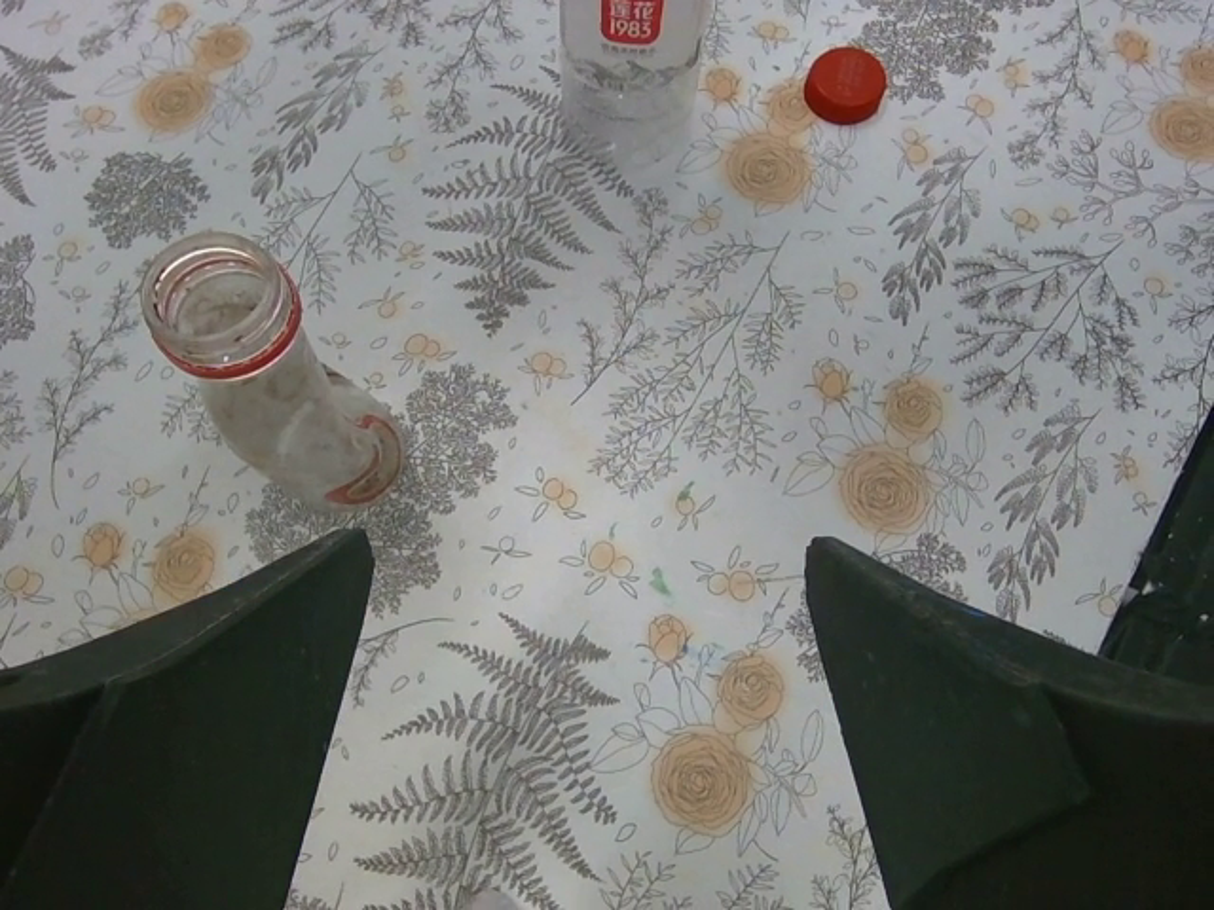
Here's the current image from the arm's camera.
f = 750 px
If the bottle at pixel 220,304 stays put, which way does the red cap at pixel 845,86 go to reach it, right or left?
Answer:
Left
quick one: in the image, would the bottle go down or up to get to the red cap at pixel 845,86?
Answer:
Up
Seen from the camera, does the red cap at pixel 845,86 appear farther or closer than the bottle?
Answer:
Farther
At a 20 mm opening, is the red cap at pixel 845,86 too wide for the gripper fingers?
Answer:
Yes
